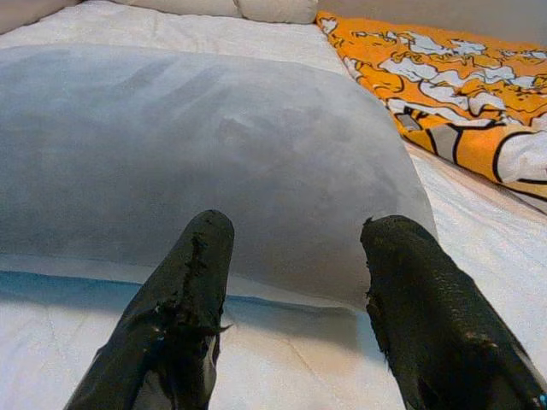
Operator: Camera distance of pixel (x=270, y=33)?
[a] 47.3 cm [b] 155.1 cm [c] 280.7 cm [d] 85.7 cm
Robot: d
Operator: need distance pixel (x=351, y=45) to pixel (x=423, y=208)
[a] 72.4 cm [b] 311.0 cm [c] 150.0 cm [d] 34.9 cm
Robot: a
Operator: Would pixel (x=423, y=208) be farther from the viewpoint than pixel (x=524, y=234)?
[a] No [b] Yes
Robot: a
Operator: Please give distance of pixel (x=302, y=326) from pixel (x=524, y=234).
[a] 15.1 cm [b] 51.3 cm [c] 27.9 cm [d] 8.2 cm
Robot: c
Operator: With pixel (x=183, y=319) as zero, what's the depth of pixel (x=302, y=326)?
[a] 19.3 cm [b] 30.1 cm [c] 47.1 cm
Robot: a
